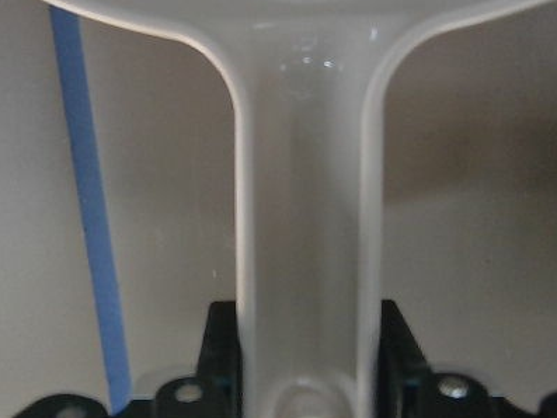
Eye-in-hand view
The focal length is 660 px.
* **estimated 3D distance, the handle near (310, 205) to the spot at (320, 341):** 31 mm
* **distance between the spot at (413, 392) and the spot at (554, 257):** 127 mm
* **Euclidean distance the spot at (299, 371) to the spot at (89, 383):** 134 mm
* **3D distance between the spot at (406, 114) and the spot at (300, 10):** 77 mm
* **distance from camera to the spot at (320, 341):** 152 mm
* **depth excess of the spot at (406, 114) over the spot at (299, 371):** 62 mm
